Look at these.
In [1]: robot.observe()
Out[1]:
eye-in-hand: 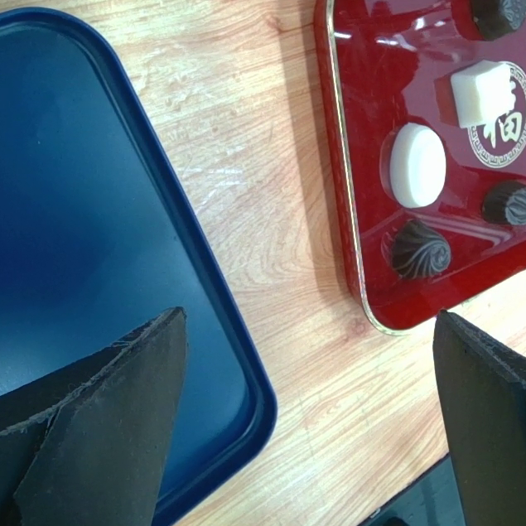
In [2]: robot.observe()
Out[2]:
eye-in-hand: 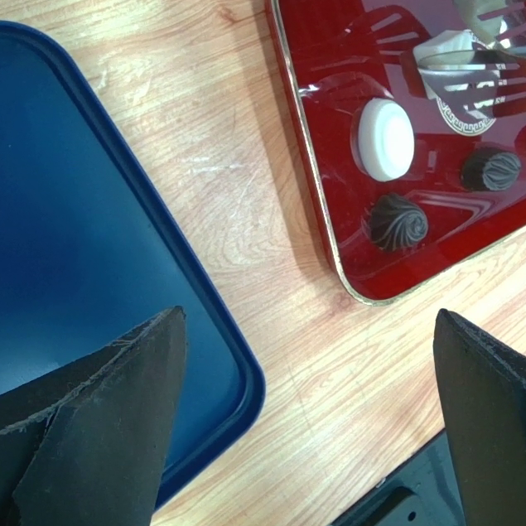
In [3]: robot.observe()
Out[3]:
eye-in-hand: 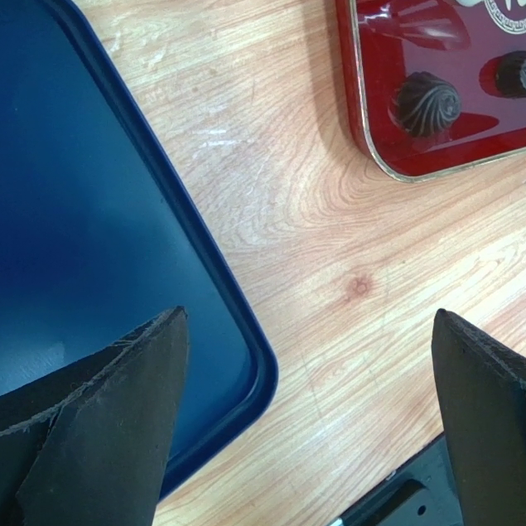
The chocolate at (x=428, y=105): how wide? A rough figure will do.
3 centimeters
